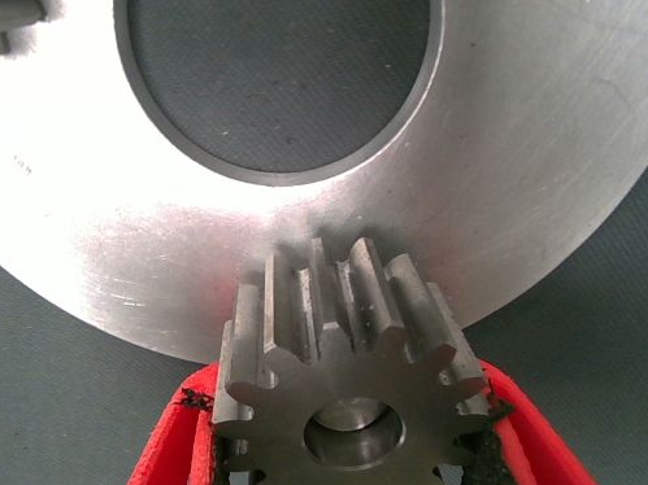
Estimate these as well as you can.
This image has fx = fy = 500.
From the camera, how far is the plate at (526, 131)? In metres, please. 0.090 metres.
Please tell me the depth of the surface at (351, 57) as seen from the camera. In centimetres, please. 8.6 centimetres.
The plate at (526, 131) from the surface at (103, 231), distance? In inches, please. 3.2 inches.
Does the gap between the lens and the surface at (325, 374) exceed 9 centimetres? No.
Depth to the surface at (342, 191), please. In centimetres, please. 9.5 centimetres.
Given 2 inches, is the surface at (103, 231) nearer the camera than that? No.
